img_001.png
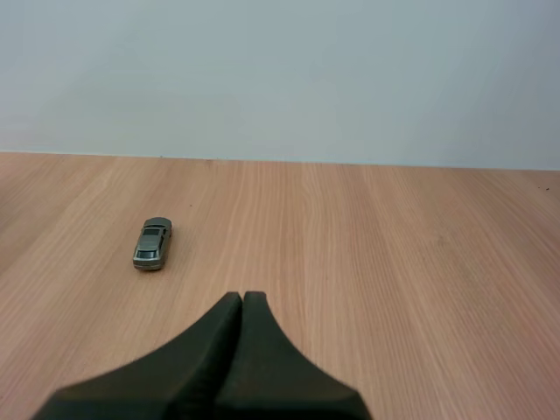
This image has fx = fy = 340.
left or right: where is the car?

left

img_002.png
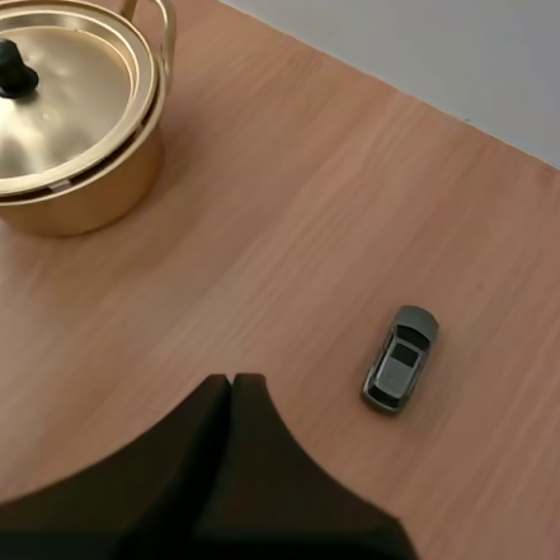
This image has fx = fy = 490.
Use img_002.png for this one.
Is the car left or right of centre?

right

